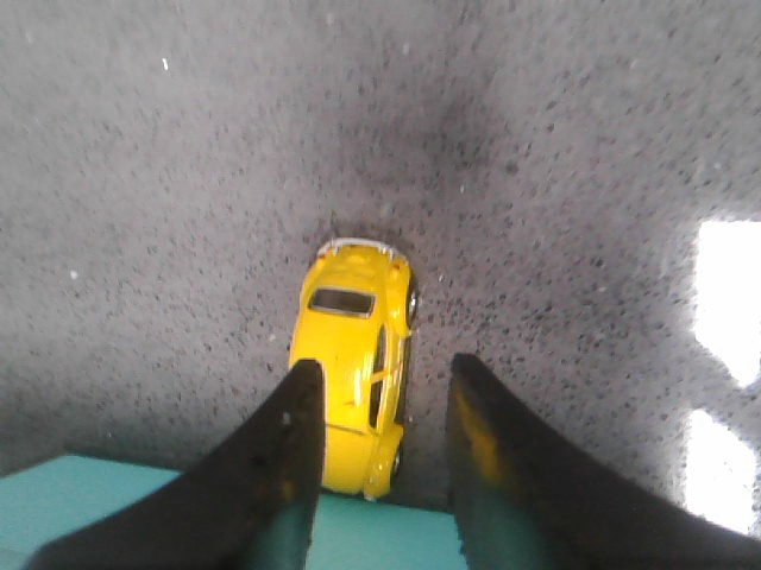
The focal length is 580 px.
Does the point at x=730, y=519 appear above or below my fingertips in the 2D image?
below

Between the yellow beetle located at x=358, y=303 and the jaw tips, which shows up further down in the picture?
the jaw tips

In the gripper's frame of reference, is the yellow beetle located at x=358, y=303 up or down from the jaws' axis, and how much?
down by 0.022 m

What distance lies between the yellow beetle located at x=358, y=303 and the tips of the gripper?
approx 0.110 m

